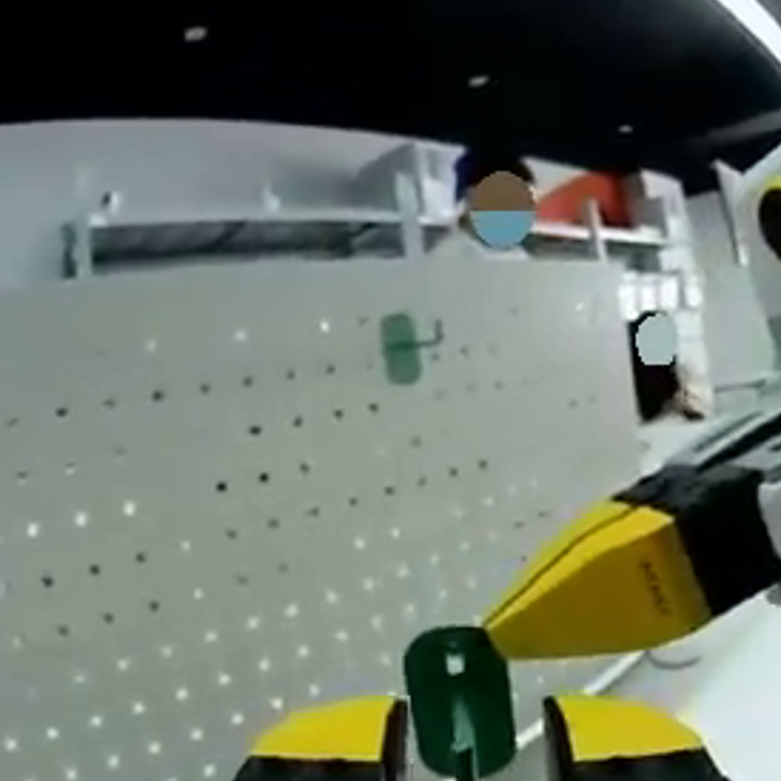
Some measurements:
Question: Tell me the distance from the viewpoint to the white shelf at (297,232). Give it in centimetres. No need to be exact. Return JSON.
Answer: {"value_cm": 265}

